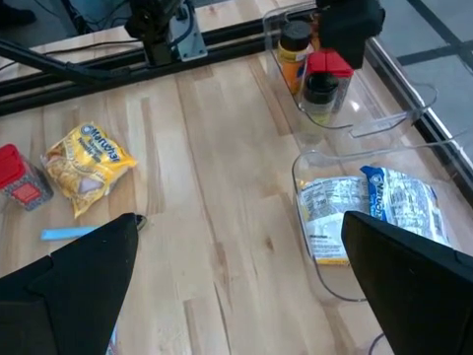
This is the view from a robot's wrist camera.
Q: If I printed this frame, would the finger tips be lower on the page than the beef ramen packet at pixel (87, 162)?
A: Yes.
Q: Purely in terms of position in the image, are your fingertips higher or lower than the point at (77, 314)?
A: The fingertips are higher in the image.
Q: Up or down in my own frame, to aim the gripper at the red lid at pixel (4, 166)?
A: In the end effector's frame, the vertical direction toward the red lid at pixel (4, 166) is down.
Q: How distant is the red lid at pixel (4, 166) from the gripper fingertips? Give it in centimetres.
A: Around 44.8 cm to the red lid at pixel (4, 166).
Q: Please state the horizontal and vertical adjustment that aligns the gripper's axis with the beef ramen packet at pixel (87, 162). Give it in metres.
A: In gripper coordinates, pointing the fingers straight at the beef ramen packet at pixel (87, 162) calls for a shift of 0.206 m to the left and 0.093 m down.
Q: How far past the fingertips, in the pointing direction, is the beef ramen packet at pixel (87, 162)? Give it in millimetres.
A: 358 mm.
